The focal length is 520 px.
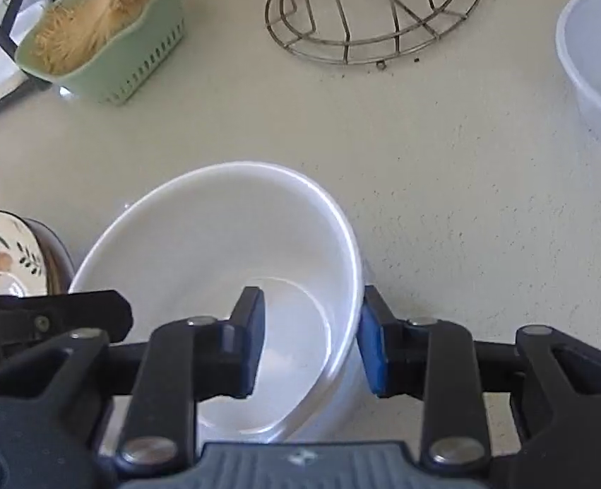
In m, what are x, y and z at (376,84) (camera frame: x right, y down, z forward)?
(0.047, -0.097, 0.305)

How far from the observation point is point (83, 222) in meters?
0.339

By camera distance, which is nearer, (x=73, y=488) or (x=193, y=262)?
(x=73, y=488)

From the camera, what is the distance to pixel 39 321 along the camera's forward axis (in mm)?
120

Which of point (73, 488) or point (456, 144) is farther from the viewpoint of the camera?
point (456, 144)

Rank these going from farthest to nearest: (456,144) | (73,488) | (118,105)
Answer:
(118,105)
(456,144)
(73,488)

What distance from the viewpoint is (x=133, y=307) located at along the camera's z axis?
0.604ft

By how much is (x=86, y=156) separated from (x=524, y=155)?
304 millimetres

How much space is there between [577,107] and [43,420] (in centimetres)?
28.4

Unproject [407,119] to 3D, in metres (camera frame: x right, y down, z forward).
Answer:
(0.061, -0.070, 0.286)

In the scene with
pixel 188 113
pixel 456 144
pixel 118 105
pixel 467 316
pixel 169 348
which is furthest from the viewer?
pixel 118 105

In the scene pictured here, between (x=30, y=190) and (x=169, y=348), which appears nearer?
(x=169, y=348)

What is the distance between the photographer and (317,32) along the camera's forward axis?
342mm

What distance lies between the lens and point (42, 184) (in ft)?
1.226

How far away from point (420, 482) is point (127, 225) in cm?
14.9

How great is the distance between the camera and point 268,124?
32.0 centimetres

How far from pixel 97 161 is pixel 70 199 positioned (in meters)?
0.035

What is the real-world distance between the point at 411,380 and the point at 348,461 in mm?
42

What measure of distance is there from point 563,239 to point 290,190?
0.473 ft

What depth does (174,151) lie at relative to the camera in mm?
337

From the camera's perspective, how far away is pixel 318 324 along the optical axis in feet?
0.577

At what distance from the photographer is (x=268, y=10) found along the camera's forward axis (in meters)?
0.368

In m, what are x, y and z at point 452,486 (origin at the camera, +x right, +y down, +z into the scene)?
(0.017, 0.028, 0.053)
